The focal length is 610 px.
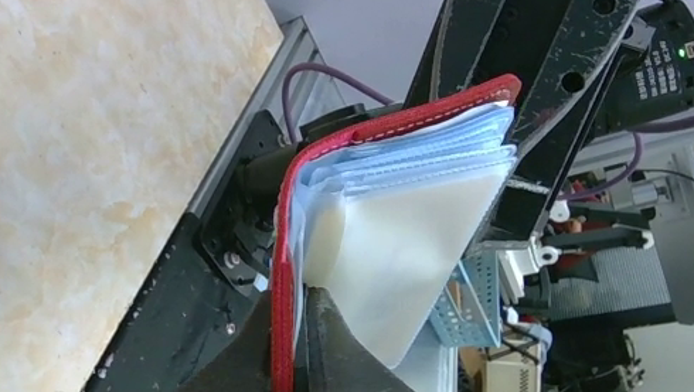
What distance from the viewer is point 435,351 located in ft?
2.968

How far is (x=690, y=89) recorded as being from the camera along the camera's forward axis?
0.310 meters

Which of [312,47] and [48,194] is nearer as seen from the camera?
[48,194]

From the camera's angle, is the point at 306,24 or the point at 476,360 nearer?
the point at 306,24

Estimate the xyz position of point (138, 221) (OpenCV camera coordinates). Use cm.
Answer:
(-14.1, 1.7, 40.1)

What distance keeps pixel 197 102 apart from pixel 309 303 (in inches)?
15.82

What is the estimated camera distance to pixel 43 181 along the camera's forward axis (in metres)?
0.335

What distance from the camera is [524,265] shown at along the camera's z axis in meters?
1.434

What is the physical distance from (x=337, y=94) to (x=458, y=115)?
0.690m

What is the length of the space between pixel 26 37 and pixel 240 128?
8.90 inches

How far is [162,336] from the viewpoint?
1.281 ft

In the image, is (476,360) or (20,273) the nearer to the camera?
(20,273)

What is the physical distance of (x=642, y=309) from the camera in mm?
4306

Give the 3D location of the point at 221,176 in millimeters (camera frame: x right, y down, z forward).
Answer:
(-105, -16, 505)

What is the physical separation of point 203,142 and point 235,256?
10.0 centimetres

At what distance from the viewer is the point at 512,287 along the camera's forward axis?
4.660 ft

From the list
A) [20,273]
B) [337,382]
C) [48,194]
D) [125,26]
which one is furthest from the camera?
[125,26]

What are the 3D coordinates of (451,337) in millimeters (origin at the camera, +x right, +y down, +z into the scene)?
(153, 212, 921)

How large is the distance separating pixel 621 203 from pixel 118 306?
885 mm

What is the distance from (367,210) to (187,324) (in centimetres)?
31.2

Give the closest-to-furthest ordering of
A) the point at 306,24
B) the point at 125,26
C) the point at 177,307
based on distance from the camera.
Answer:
the point at 177,307, the point at 125,26, the point at 306,24

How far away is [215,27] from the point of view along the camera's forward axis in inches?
22.27

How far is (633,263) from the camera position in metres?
4.464
